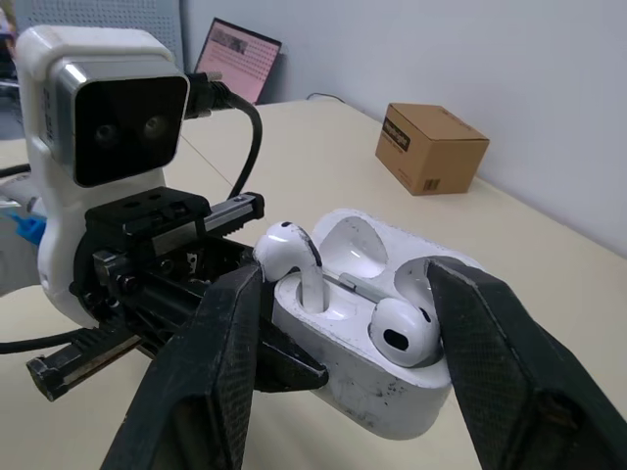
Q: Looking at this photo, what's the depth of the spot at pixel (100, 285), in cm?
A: Looks like 15.0 cm.
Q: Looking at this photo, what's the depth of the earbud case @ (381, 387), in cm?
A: Looks like 9.1 cm.
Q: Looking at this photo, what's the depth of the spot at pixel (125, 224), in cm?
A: Looks like 13.5 cm.
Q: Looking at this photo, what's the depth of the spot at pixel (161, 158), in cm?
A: Looks like 15.3 cm.
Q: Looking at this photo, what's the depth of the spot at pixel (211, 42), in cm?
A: Looks like 104.3 cm.
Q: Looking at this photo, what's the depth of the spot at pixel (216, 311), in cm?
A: Looks like 7.2 cm.
